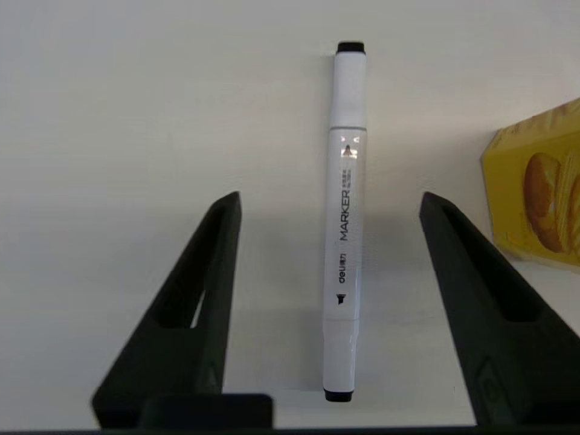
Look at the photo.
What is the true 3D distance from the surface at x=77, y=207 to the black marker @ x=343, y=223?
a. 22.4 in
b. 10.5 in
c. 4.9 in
c
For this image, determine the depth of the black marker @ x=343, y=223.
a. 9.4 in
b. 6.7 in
b
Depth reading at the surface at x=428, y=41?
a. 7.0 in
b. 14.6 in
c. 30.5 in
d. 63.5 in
a
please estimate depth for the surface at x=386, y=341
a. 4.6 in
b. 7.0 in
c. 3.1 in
b
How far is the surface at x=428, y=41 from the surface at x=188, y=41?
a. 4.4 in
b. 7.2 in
a
